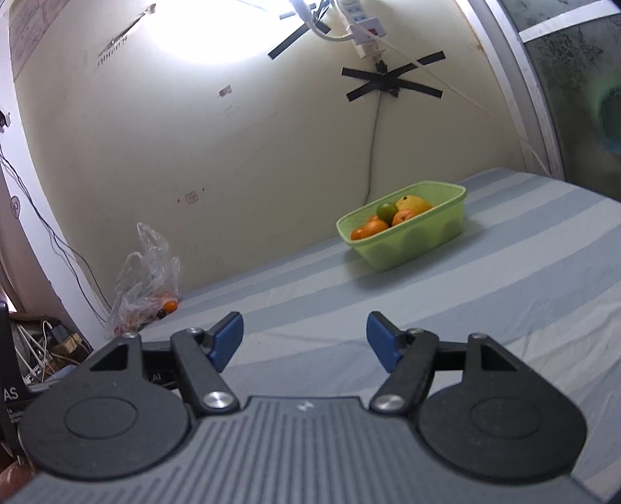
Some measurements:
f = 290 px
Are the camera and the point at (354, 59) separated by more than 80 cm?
no
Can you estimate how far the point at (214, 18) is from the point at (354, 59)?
33.6 cm
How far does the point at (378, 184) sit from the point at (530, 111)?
39.1 cm
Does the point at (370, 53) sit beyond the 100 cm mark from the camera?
no
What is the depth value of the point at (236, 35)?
49.0 cm
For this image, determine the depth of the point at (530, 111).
41.3 cm
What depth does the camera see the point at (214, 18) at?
47.4 cm
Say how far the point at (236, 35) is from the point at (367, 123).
34.9 cm
